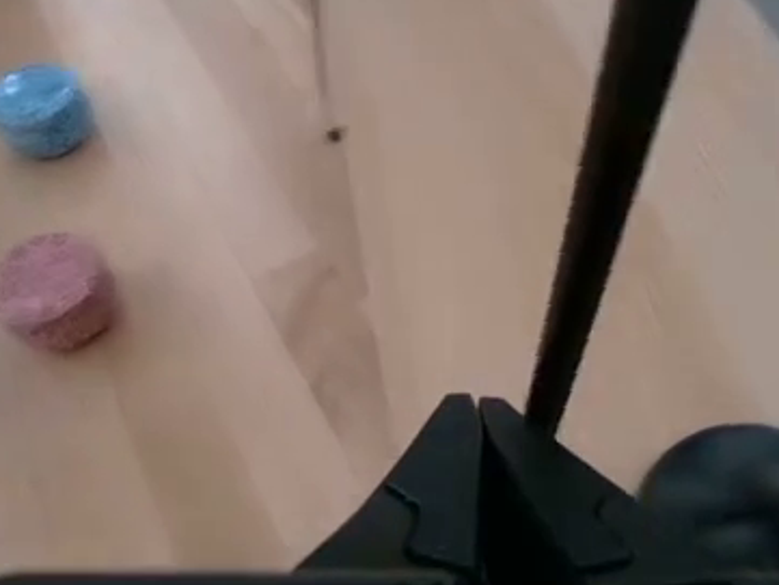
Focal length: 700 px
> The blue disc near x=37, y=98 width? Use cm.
5.9
